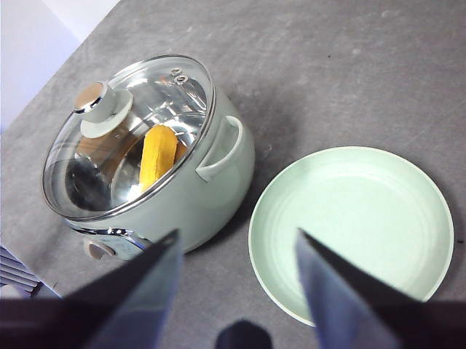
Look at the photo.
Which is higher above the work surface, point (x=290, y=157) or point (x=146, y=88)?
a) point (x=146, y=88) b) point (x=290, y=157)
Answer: a
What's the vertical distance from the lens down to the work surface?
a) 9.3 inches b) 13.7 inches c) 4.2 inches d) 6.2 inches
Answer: b
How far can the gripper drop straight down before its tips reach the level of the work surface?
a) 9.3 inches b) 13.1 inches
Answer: a
